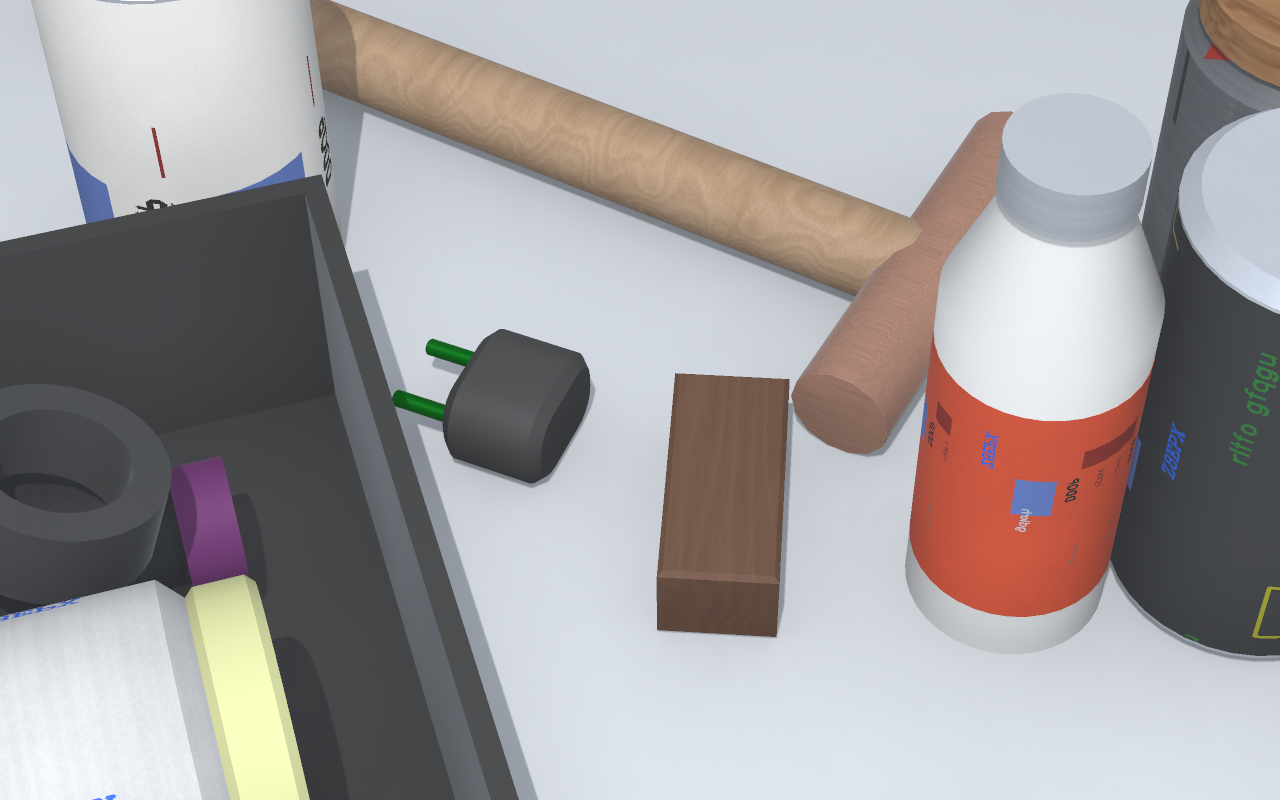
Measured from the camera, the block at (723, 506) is 584 millimetres away.
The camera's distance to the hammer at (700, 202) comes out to 658 millimetres.
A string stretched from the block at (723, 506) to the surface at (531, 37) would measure 206 millimetres.
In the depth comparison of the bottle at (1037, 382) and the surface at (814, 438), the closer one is the bottle at (1037, 382).
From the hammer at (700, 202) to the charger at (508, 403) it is 90 millimetres.
